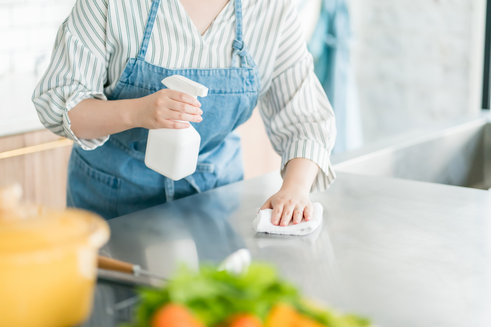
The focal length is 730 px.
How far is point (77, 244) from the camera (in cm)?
93.5
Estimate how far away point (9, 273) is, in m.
0.918
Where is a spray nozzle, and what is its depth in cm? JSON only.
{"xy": [185, 86], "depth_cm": 134.4}
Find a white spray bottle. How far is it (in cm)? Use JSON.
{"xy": [175, 142], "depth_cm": 136.6}
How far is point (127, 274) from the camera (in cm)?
116.2
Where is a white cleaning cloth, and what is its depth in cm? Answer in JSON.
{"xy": [290, 228], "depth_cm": 139.7}
